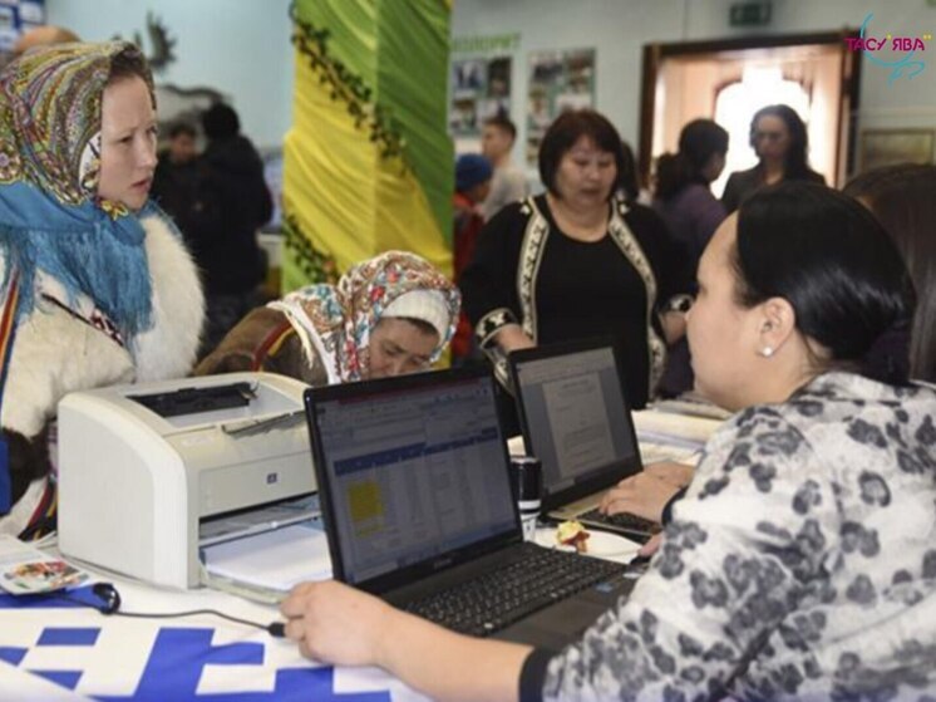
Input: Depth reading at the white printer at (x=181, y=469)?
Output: 2.33 m.
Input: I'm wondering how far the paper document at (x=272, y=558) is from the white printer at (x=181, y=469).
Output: 0.20 m.
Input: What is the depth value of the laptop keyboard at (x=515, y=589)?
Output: 2.32 m.
